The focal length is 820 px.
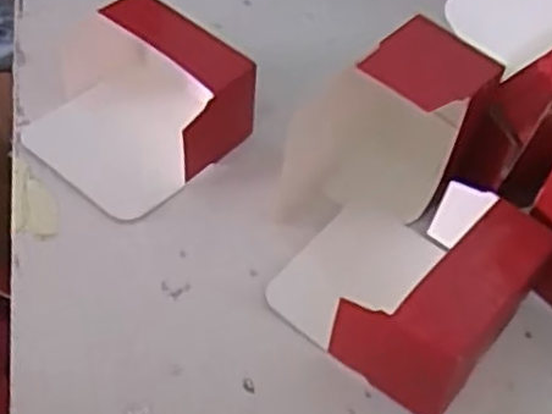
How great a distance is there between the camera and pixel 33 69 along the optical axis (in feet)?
1.677

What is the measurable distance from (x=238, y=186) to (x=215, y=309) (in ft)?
0.276

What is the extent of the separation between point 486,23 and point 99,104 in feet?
0.770

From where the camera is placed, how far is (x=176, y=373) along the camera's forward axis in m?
0.390

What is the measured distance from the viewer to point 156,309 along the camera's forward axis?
41.3 cm

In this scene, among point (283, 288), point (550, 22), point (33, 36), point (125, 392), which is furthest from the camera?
point (33, 36)

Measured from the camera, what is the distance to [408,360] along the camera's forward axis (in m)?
0.370

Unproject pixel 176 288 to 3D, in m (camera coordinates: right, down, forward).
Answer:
(-0.051, 0.042, 0.422)

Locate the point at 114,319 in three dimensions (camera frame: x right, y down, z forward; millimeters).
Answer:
(-80, 56, 405)

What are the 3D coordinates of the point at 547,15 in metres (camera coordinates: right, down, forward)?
(0.157, -0.111, 0.487)

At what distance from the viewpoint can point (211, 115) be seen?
44.5cm

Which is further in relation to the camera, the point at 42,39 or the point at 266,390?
the point at 42,39

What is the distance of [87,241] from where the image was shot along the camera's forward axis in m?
0.433

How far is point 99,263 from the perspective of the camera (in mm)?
425

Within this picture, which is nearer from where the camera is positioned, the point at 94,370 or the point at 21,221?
the point at 94,370

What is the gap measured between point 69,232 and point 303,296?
5.10 inches

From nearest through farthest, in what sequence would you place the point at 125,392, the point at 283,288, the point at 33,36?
1. the point at 125,392
2. the point at 283,288
3. the point at 33,36

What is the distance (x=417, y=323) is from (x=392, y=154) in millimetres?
222

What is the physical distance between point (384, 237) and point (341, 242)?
26 millimetres

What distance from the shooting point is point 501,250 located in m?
0.384

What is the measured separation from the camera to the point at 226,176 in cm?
47.5

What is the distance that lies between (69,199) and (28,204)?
0.071 ft

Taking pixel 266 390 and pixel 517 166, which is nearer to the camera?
pixel 266 390
